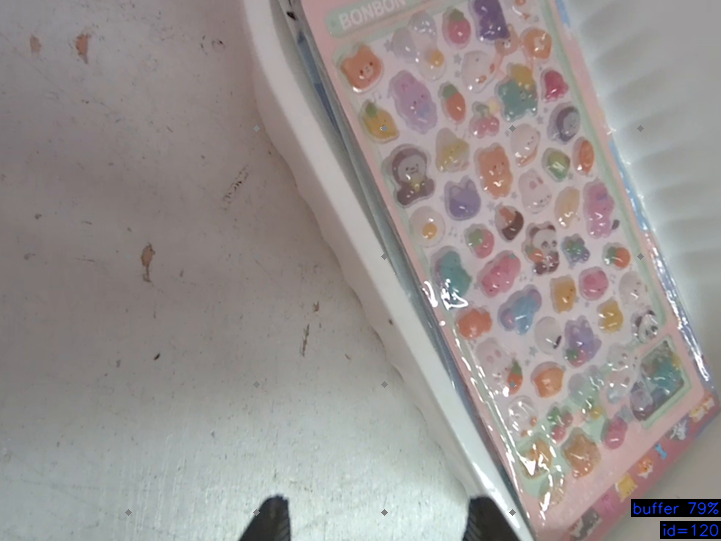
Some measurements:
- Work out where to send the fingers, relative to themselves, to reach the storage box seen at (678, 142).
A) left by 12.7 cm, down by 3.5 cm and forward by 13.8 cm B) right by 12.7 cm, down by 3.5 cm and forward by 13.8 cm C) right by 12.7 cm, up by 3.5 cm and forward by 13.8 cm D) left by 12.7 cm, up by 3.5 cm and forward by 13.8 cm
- C
